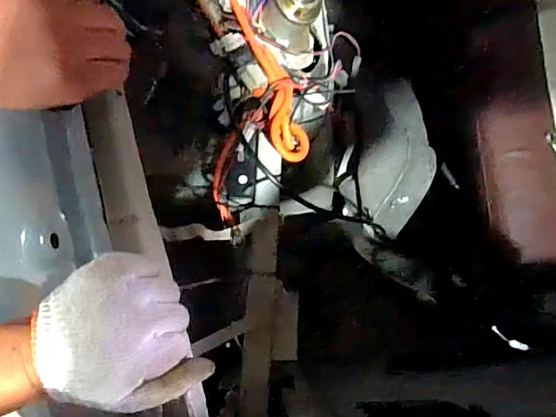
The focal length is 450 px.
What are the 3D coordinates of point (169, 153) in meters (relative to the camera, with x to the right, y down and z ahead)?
(-0.162, -0.078, 0.716)

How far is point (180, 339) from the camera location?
0.331m

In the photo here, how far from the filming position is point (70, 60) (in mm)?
353

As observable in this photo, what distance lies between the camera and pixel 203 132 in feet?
2.318

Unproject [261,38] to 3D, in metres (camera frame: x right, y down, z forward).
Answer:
(-0.018, -0.212, 0.612)

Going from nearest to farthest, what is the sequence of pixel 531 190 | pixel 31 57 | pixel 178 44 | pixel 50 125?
1. pixel 31 57
2. pixel 50 125
3. pixel 178 44
4. pixel 531 190

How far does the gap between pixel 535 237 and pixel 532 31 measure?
37.2cm

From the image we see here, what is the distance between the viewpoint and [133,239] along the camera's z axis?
0.376 metres

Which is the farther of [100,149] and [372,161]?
[372,161]

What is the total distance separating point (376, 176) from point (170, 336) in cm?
59.9

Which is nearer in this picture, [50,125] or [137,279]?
[137,279]

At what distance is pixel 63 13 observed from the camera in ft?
1.147

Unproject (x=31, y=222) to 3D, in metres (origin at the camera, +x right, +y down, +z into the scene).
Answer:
(-0.205, 0.015, 0.394)

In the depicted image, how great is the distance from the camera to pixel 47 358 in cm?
30.8

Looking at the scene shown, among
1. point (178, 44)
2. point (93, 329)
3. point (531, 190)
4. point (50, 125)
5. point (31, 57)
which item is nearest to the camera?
point (93, 329)

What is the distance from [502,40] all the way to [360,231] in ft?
1.495

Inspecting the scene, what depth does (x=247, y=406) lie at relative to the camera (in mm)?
471

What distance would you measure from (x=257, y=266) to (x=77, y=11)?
0.961 ft

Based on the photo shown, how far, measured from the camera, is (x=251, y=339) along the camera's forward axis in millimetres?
501

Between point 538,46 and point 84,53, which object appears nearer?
point 84,53

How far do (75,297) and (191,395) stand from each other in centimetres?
12.0

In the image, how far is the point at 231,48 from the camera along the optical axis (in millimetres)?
593

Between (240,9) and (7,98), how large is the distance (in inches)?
13.36
